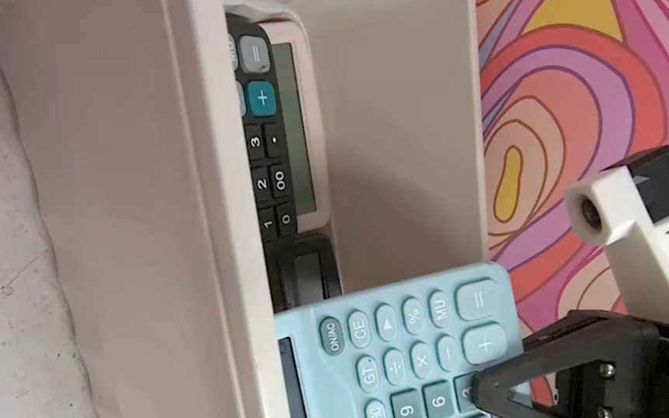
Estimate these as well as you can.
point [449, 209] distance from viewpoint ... 326 millimetres
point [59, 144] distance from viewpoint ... 209 millimetres
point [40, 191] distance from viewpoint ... 235 millimetres
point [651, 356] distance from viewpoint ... 255 millimetres
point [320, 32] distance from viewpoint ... 354 millimetres
